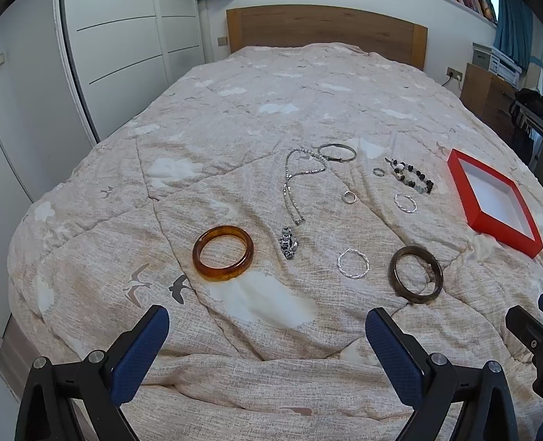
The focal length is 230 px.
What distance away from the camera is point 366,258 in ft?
0.844

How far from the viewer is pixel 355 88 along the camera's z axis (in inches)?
29.53

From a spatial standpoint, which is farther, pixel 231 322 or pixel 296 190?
pixel 296 190

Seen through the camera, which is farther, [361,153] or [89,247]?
[361,153]

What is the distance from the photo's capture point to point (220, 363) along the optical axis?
170 mm

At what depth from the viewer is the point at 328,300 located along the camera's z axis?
0.216 m

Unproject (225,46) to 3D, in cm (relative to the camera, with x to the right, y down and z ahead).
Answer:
(-38.1, -150.3, 155.8)

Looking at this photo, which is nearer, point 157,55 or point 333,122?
point 333,122

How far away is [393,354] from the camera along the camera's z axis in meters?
0.071

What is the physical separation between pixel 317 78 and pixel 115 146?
78.6cm

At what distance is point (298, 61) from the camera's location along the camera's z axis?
106.9 cm

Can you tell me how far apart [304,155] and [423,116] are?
0.571 m

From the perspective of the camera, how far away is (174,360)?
6.75 inches

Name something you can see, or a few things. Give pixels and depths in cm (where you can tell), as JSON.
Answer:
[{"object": "twisted silver hoop", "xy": [352, 263]}, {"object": "beaded bracelet", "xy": [411, 177]}, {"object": "bed", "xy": [299, 96], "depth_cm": 62.3}, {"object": "thin silver bangle", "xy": [337, 152]}, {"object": "small ring", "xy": [349, 197]}, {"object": "pendant necklace", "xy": [287, 189]}]

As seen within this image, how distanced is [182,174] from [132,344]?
13.15 inches

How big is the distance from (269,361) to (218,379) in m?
0.049

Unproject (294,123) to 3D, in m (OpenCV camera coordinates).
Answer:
(0.051, -0.212, 0.477)

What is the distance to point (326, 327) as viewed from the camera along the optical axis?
0.199m
